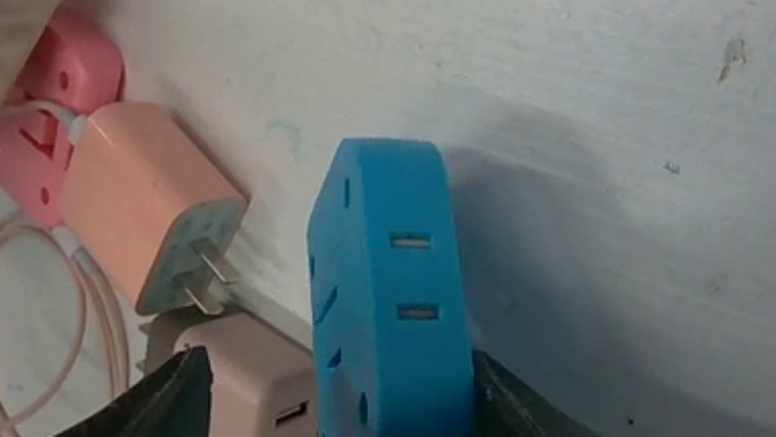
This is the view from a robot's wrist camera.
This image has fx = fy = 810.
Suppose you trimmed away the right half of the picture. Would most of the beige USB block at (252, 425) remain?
yes
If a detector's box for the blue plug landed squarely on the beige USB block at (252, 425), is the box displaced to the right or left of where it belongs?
left
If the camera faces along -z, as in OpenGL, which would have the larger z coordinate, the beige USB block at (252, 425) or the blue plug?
the blue plug
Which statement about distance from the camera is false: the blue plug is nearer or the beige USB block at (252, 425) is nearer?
the beige USB block is nearer
